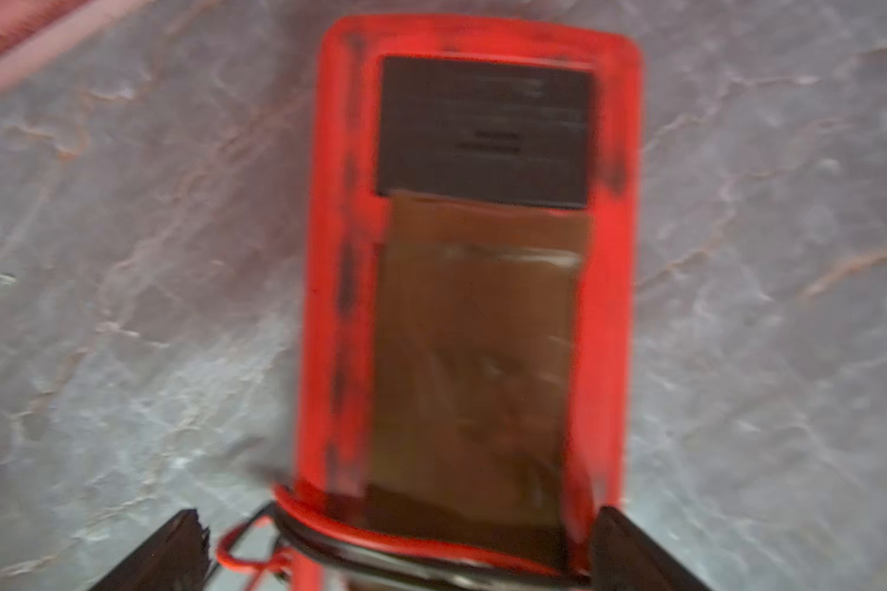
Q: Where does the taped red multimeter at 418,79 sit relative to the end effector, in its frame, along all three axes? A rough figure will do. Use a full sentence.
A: The gripper-frame move from the fingertips to the taped red multimeter at 418,79 is 6 millimetres to the right, 91 millimetres up and 45 millimetres forward.
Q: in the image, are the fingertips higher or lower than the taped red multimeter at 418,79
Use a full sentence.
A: In the image, the fingertips appear lower than the taped red multimeter at 418,79.
